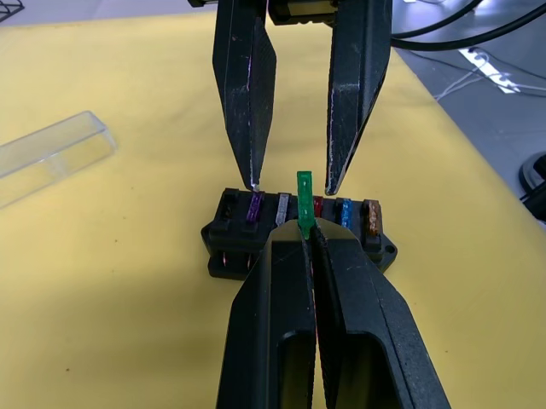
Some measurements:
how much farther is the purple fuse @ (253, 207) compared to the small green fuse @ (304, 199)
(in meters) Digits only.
0.079

